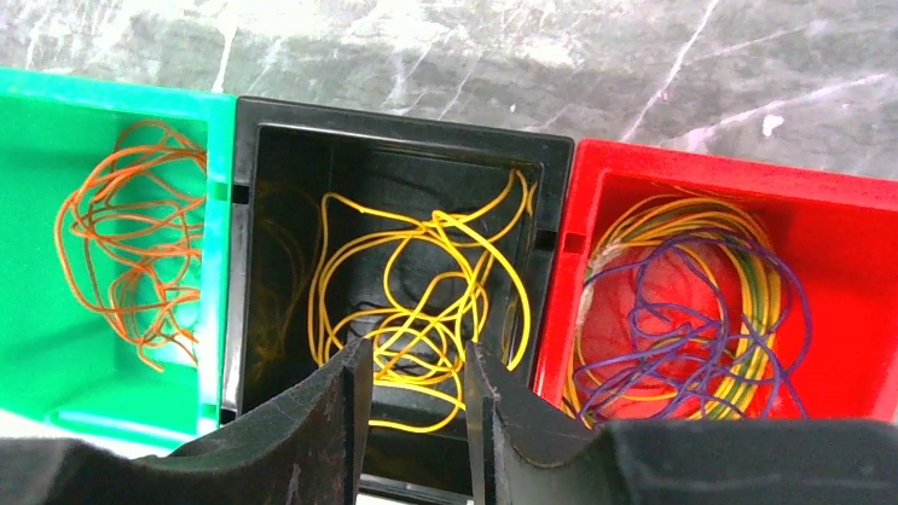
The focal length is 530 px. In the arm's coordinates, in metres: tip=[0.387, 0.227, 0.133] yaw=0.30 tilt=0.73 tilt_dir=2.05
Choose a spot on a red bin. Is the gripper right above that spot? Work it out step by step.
Red bin: pixel (762, 168)
Spot straight below the gripper: (460, 293)
Offset right in the picture ≈ 0.104 m
Offset up in the picture ≈ 0.053 m
Picture right, in the arm's axes = (cos(yaw), sin(yaw)) = (cos(0.30), sin(0.30)) = (0.955, 0.296)
Picture up, in the arm's axes = (-sin(yaw), cos(yaw)) = (-0.296, 0.955)
Move = offset right × picture right + offset up × picture up = 0.104 × (0.955, 0.296) + 0.053 × (-0.296, 0.955) = (0.084, 0.081) m
Goal = tip + move = (0.387, 0.227) + (0.084, 0.081) = (0.471, 0.308) m
Length of the move = √(0.084² + 0.081²) = 0.117 m
Lined up (within 0.02 m)? 0.117 ≥ 0.02, so no
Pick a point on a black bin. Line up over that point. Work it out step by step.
Black bin: pixel (400, 126)
Spot straight below the gripper: (460, 293)
Offset right in the picture ≈ -0.013 m
Offset up in the picture ≈ 0.068 m
Picture right, in the arm's axes = (cos(yaw), sin(yaw)) = (cos(0.30), sin(0.30)) = (0.955, 0.296)
Picture up, in the arm's axes = (-sin(yaw), cos(yaw)) = (-0.296, 0.955)
Move = offset right × picture right + offset up × picture up = -0.013 × (0.955, 0.296) + 0.068 × (-0.296, 0.955) = (-0.033, 0.061) m
Goal = tip + move = (0.387, 0.227) + (-0.033, 0.061) = (0.354, 0.288) m
Length of the move = √((-0.033)² + 0.061²) = 0.069 m
Lined up before the move (within 0.02 m)? 0.069 ≥ 0.02, so no
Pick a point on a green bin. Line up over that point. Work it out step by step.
Green bin: pixel (86, 90)
Spot straight below the gripper: (460, 293)
Offset right in the picture ≈ -0.134 m
Offset up in the picture ≈ 0.083 m
Picture right, in the arm's axes = (cos(yaw), sin(yaw)) = (cos(0.30), sin(0.30)) = (0.955, 0.296)
Picture up, in the arm's axes = (-sin(yaw), cos(yaw)) = (-0.296, 0.955)
Move = offset right × picture right + offset up × picture up = -0.134 × (0.955, 0.296) + 0.083 × (-0.296, 0.955) = (-0.153, 0.040) m
Goal = tip + move = (0.387, 0.227) + (-0.153, 0.040) = (0.234, 0.267) m
Length of the move = √((-0.153)² + 0.040²) = 0.158 m
Lined up before the move (within 0.02 m)? 0.158 ≥ 0.02, so no
